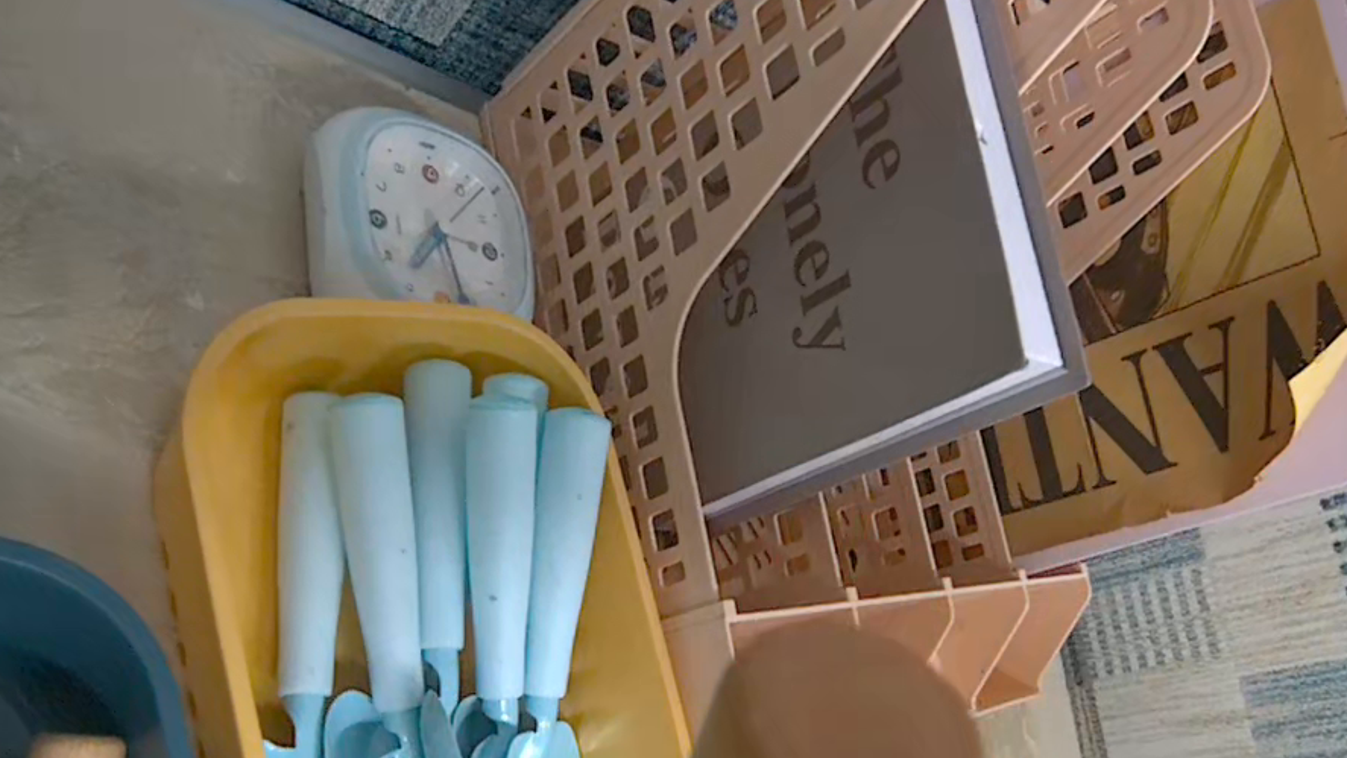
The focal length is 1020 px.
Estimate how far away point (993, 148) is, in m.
0.355
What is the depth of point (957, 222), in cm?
35.7
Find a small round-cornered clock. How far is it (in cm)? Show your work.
Pixel: (412, 199)
Opposite edges: (307, 197), (524, 222)
Size in the image = sqrt((524 - 307)^2 + (222 - 197)^2) = 218 px
Physical size ≈ 8.7 cm
Depth = focal length * physical size / size in the image = 1020 * 8.7 / 218 = 40.7 cm
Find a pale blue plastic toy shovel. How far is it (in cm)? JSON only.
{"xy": [310, 547], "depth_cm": 34.2}
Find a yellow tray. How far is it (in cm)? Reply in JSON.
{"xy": [340, 345], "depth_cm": 34.4}
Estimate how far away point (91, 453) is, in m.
0.327
